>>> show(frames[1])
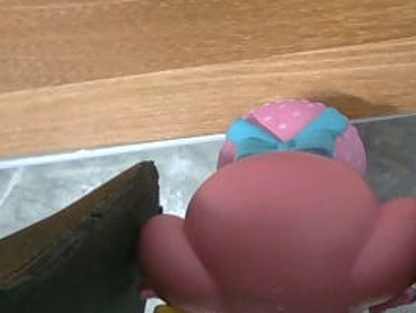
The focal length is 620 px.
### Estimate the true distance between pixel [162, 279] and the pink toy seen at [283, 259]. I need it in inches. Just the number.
0.9

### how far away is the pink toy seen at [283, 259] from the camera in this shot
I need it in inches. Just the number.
4.3

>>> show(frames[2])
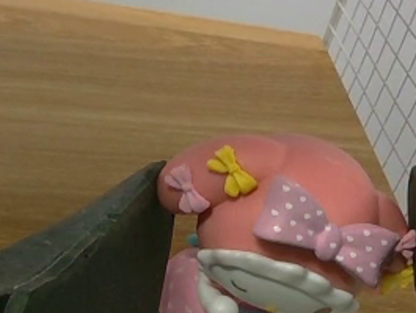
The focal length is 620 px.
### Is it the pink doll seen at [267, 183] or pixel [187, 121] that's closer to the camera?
pink doll seen at [267, 183]

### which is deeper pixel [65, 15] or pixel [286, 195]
pixel [65, 15]

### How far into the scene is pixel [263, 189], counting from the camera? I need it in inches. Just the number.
5.0

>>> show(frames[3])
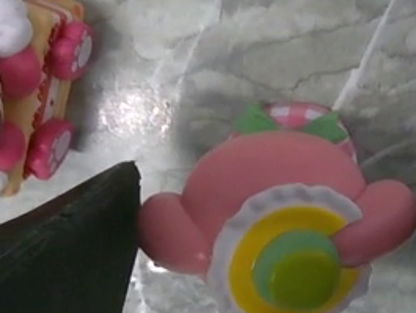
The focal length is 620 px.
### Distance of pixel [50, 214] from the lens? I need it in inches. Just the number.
4.6

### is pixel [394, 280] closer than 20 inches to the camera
yep

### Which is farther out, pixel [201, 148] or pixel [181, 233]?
pixel [201, 148]

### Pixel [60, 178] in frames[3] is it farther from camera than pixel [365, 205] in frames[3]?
yep

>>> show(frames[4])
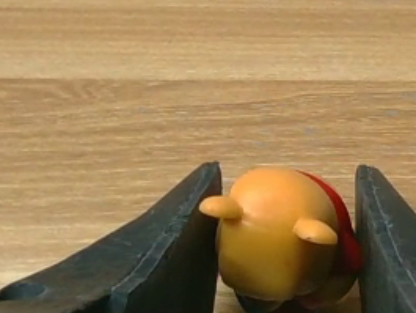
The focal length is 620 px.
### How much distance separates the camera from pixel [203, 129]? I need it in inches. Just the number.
7.6

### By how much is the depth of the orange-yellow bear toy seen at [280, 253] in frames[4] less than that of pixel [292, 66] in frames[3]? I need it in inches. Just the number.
1.8

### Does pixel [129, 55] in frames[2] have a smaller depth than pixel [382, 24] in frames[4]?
nope

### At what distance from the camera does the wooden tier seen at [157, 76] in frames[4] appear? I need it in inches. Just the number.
8.4

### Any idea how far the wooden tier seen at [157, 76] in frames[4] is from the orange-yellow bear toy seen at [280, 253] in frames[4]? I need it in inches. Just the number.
4.4

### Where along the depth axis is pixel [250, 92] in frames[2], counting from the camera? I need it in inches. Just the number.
10.0

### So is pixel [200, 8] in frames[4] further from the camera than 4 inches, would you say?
yep

